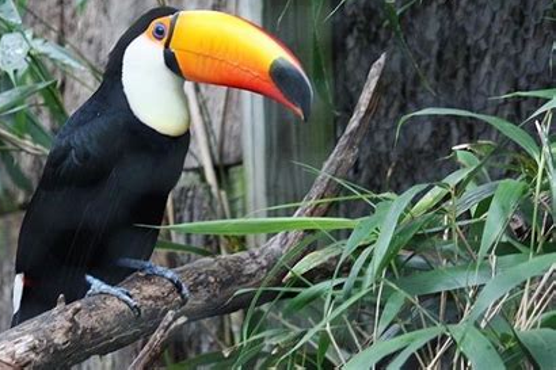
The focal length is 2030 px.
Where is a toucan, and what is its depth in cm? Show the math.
Position in the image: (137, 153)
Edges: (12, 324), (237, 18)
Apparent size = √((237 - 12)² + (324 - 18)²) = 380 px
True size ≈ 45.0 cm
Depth = focal length × true size / apparent size = 2030 × 45.0 / 380 = 240.4 cm
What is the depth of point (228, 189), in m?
2.605
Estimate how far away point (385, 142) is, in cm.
252.3
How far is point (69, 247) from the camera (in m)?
2.408
